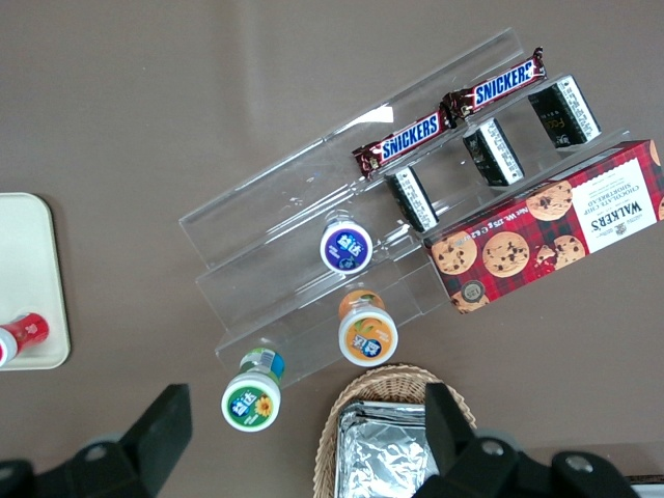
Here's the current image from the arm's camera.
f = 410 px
> What's the depth of the surface at x=466, y=89 in this frame?
1) 44.3 centimeters
2) 20.5 centimeters
1)
> Tell me how far into the scene the surface at x=223, y=61 sits, measured from the camera.
1) 35.5 centimeters
2) 85.2 centimeters
3) 132.0 centimeters
4) 55.0 centimeters
4)
> The surface at x=95, y=298 is how far from the camera?
1) 36.5 centimeters
2) 59.8 centimeters
2)
